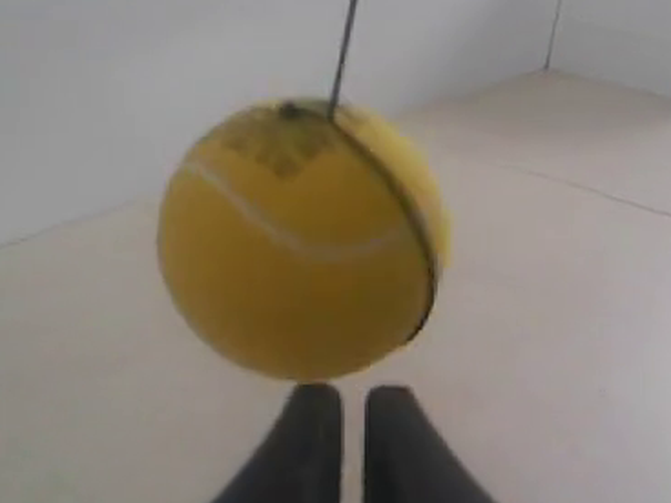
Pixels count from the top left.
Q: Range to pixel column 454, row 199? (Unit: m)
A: 0.743 meters or so.
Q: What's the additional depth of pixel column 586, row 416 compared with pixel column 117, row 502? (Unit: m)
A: 0.073 meters more distance.
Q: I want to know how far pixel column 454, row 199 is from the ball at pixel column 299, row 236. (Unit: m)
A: 0.627 meters or so.
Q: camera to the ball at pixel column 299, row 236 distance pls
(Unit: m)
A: 0.127 meters.
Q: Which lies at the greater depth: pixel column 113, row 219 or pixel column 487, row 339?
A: I'd go with pixel column 113, row 219.
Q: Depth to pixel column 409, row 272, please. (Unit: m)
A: It's roughly 0.125 meters from the lens.
